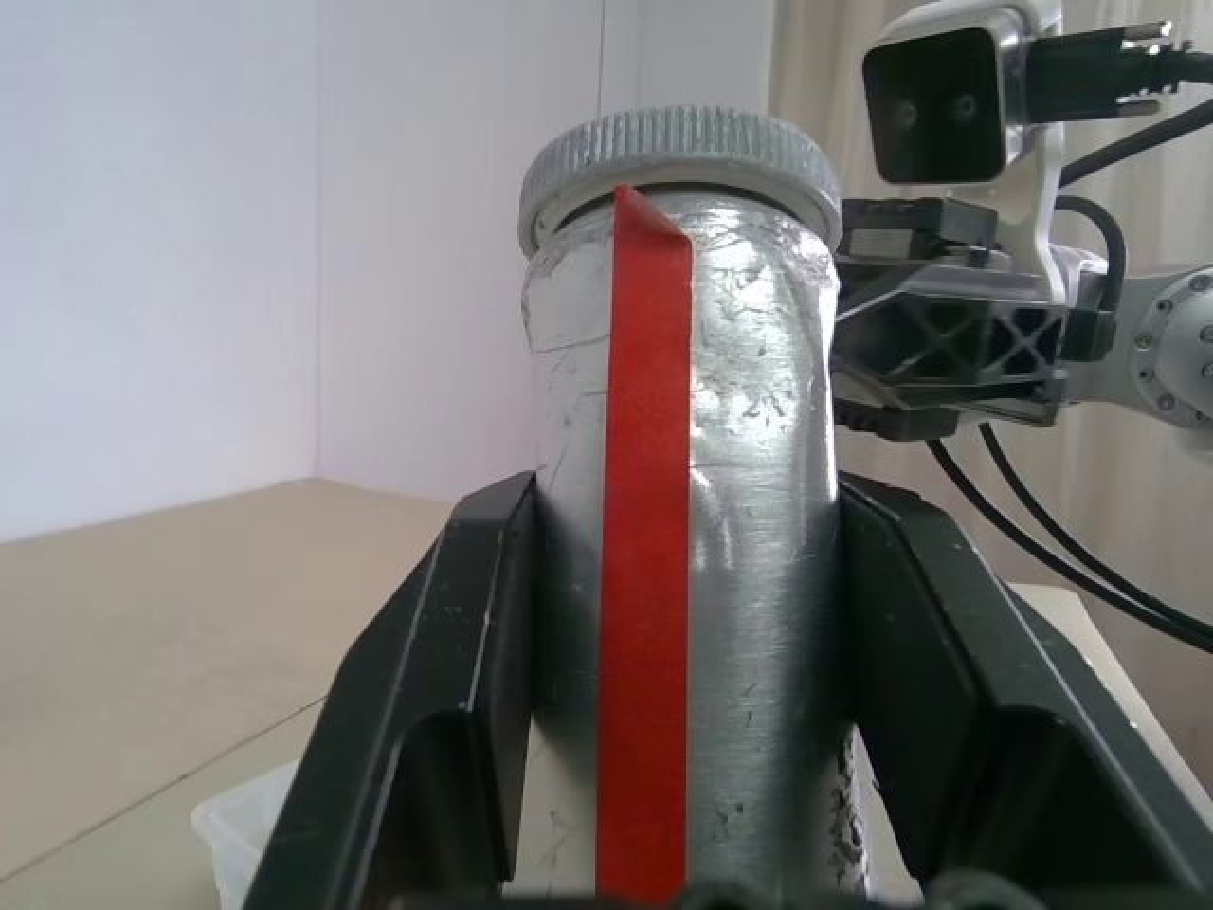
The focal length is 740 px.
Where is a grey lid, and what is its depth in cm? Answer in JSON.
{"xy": [723, 146], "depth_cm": 9.0}
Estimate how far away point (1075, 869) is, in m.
0.063
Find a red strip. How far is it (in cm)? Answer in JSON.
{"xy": [647, 501], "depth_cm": 7.5}
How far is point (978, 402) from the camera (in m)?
0.165
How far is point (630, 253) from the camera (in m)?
0.083
